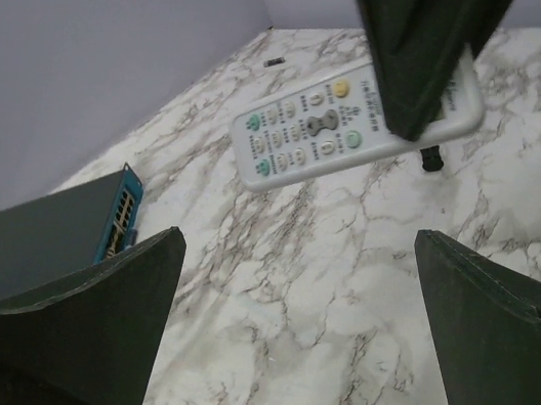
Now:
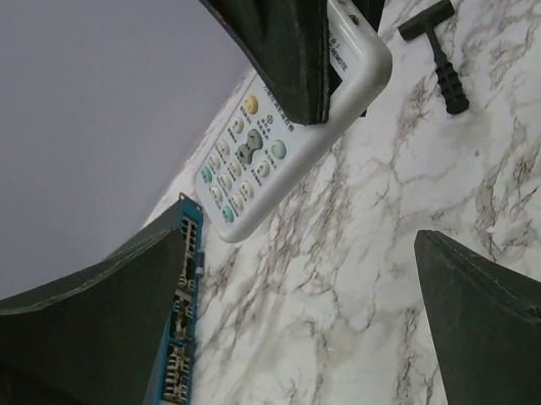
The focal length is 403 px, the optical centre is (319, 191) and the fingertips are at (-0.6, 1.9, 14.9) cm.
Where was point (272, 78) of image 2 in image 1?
[387, 85]
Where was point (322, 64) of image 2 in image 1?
[437, 98]
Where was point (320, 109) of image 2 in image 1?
[418, 131]
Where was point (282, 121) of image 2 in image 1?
[367, 119]
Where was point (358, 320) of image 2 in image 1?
[305, 336]
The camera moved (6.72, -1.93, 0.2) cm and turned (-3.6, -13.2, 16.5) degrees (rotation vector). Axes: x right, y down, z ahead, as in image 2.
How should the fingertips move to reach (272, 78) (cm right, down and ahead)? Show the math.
In image 1: (387, 85)
Lens distortion: small
With the camera's turn undone = (387, 85) rotated by (3.6, 13.2, -16.5) degrees = (449, 20)
Shift in x = 449 - 272 = 177 px
Pixels from centre = 449 - 319 = 130 px
Depth = (focal length * move right - pixels from centre * move ahead) / shift = (403 * 6.72 - 130 * 0.2) / 177 = (2708.16 - 26) / 177 = 2682.16 / 177 = 15.2 cm
Right of the camera = (x - centre x) * depth / focal length = (272 - 319) * 15.2 / 403 = -1.8 cm
Down from the camera = (y - centre y) * depth / focal length = (78 - 191) * 15.2 / 403 = -4.3 cm
Offset = (right, down, depth) - fingertips = (-1.8, -4.3, 15.2) - (-0.6, 1.9, 14.9) = (-1.2, -6.2, 0.3) cm
If I closed now, would that point be between the fingertips? no
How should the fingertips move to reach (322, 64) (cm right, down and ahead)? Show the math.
In image 1: (437, 98)
Lens distortion: small
With the camera's turn undone = (437, 98) rotated by (3.6, 13.2, -16.5) degrees = (509, 13)
Shift in x = 509 - 322 = 187 px
Pixels from centre = 509 - 319 = 190 px
Depth = (focal length * move right - pixels from centre * move ahead) / shift = (403 * 6.72 - 190 * 0.2) / 187 = (2708.16 - 38) / 187 = 2670.16 / 187 = 14.3 cm
Right of the camera = (x - centre x) * depth / focal length = (322 - 319) * 14.3 / 403 = 0.1 cm
Down from the camera = (y - centre y) * depth / focal length = (64 - 191) * 14.3 / 403 = -4.5 cm
Offset = (right, down, depth) - fingertips = (0.1, -4.5, 14.3) - (-0.6, 1.9, 14.9) = (0.7, -6.4, -0.6) cm
If I closed now, would that point be between the fingertips? no
